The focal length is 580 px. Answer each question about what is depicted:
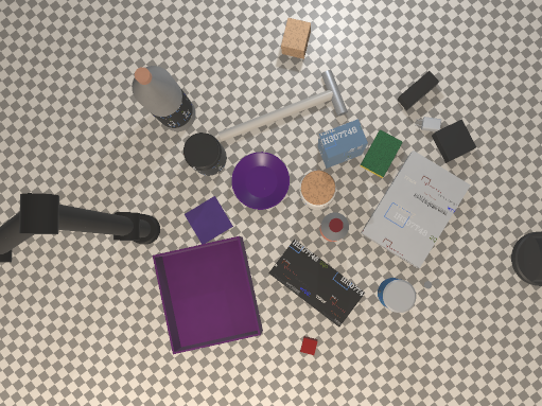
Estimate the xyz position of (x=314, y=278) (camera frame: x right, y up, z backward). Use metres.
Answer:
(0.102, -0.177, -1.349)

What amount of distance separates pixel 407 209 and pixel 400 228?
0.049 m

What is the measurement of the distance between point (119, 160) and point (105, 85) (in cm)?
19.2

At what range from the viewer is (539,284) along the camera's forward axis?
51.96 inches

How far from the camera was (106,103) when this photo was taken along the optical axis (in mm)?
1461

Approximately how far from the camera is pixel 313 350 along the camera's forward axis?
52.75 inches

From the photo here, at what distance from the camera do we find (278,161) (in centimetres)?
139.9

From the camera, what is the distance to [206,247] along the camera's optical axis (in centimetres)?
140.9

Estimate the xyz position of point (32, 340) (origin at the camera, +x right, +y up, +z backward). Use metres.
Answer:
(-0.580, -0.336, -1.419)

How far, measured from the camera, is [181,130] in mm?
1439

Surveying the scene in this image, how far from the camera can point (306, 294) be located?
4.419 ft

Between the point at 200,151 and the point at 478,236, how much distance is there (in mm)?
690

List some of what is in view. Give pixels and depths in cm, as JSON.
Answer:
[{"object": "sponge", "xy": [381, 154], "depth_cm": 138.0}, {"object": "jar", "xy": [205, 154], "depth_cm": 132.0}, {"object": "box", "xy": [296, 38], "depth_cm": 138.6}, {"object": "bin", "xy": [207, 295], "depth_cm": 139.8}]

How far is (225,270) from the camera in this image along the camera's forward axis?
1401mm

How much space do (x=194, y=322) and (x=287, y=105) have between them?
57.3 centimetres
